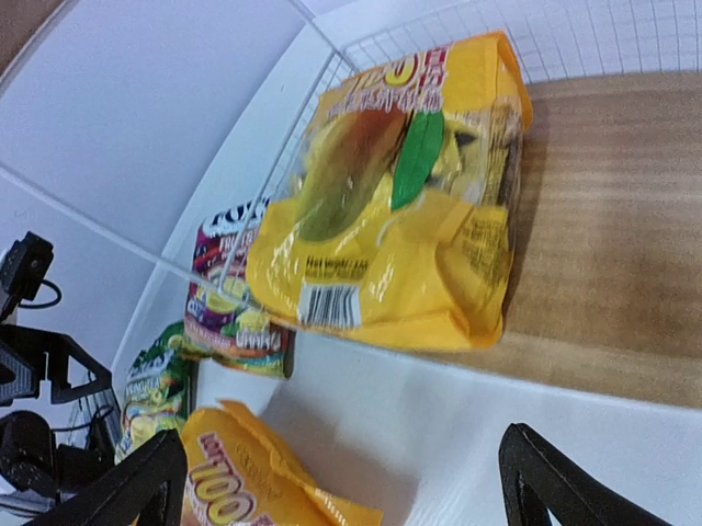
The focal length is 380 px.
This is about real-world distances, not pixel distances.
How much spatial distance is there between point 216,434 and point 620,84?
0.319 m

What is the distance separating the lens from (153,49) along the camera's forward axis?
0.470 m

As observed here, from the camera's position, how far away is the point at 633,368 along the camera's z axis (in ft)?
0.394

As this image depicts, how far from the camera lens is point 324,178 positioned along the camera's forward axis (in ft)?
0.632

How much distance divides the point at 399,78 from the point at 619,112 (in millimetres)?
130

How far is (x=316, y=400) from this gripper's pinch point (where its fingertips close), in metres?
0.147

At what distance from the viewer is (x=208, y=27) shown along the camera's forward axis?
1.706 feet

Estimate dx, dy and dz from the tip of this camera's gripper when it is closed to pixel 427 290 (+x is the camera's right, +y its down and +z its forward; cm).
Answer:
(3.2, -4.2, 4.5)

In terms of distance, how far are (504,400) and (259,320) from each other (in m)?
0.175

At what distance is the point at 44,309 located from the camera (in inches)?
17.22

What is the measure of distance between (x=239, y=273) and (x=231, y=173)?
236mm

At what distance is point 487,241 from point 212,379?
0.897 ft

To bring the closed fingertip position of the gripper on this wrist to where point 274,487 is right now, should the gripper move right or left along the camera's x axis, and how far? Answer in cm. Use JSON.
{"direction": "left", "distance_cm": 3.3}

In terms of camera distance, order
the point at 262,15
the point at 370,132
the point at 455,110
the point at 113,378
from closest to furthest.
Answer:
the point at 455,110 < the point at 370,132 < the point at 113,378 < the point at 262,15

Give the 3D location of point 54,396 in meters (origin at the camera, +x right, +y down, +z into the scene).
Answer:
(-0.264, 0.121, 0.260)

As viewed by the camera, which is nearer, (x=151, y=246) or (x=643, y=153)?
(x=643, y=153)

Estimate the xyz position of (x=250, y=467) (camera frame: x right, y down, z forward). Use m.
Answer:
(-0.048, 0.105, 0.172)

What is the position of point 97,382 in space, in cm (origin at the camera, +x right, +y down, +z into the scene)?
(-21.1, 10.2, 26.5)

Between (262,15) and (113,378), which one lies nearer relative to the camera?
(113,378)

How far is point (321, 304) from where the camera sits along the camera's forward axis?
0.602 feet

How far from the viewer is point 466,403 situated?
0.174m

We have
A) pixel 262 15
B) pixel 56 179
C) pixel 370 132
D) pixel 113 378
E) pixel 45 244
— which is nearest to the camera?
pixel 370 132

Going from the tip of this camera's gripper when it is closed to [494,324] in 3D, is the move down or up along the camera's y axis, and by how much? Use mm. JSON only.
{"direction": "up", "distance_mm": 25}

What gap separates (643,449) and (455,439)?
0.092 m

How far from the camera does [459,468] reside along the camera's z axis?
0.160m

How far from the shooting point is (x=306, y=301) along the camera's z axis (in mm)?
191

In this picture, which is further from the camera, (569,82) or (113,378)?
(113,378)
